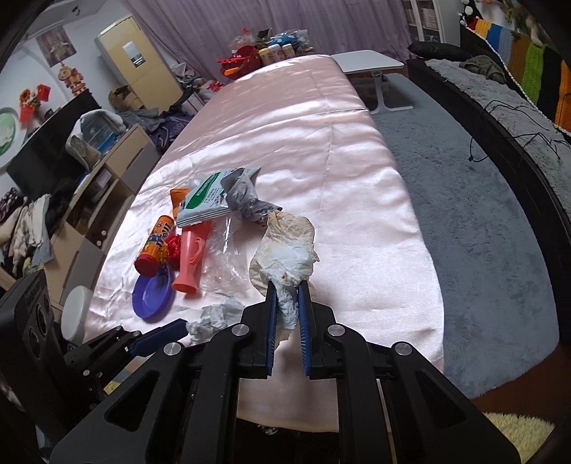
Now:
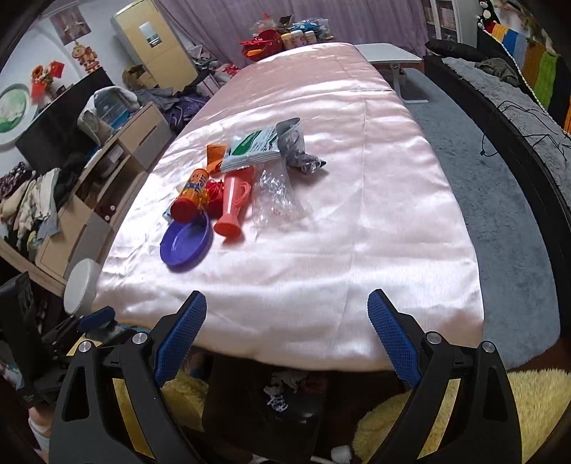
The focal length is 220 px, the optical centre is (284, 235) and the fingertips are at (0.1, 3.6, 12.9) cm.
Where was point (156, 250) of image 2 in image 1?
[130, 298]
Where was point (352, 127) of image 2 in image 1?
[314, 161]
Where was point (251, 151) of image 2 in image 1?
[204, 202]
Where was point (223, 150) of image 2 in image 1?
[184, 196]
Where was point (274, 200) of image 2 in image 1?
[225, 259]
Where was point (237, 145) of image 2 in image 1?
[192, 195]
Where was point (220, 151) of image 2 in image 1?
[182, 197]
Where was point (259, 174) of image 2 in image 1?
[212, 228]
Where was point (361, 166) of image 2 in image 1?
[317, 214]
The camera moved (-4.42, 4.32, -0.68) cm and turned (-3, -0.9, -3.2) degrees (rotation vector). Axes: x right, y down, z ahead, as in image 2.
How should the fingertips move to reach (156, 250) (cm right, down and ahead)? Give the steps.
In image 1: (130, 298)
Lens distortion: too large to triangulate
Estimated depth ≈ 26.1 cm
Right of the camera ≈ -17.3 cm
Down from the camera ≈ 2.1 cm
Offset = (right, down, depth) − fingertips = (-17.3, 2.1, 26.1) − (0.1, 3.6, 12.9) = (-17.4, -1.5, 13.2) cm
Would the fingertips close on that exact spot? no
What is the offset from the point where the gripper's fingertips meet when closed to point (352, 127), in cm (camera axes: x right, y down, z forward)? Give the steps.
In image 1: (314, 161)
Lens distortion: too large to triangulate
Estimated depth ≈ 26.1 cm
Right of the camera ≈ 9.1 cm
Down from the camera ≈ -14.5 cm
Offset = (right, down, depth) − fingertips = (9.1, -14.5, 26.1) − (0.1, 3.6, 12.9) = (9.0, -18.1, 13.2) cm
Would the fingertips close on that exact spot? no
